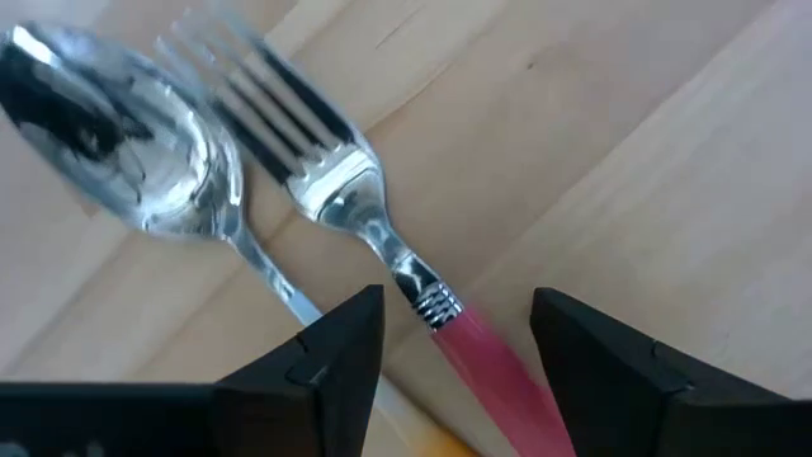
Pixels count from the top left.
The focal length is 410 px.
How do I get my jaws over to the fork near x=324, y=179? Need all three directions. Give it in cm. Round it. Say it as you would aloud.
left: three centimetres, up: three centimetres, forward: one centimetre
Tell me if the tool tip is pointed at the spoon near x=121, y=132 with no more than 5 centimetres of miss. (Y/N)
N
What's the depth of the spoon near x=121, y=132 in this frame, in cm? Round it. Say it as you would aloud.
eleven centimetres
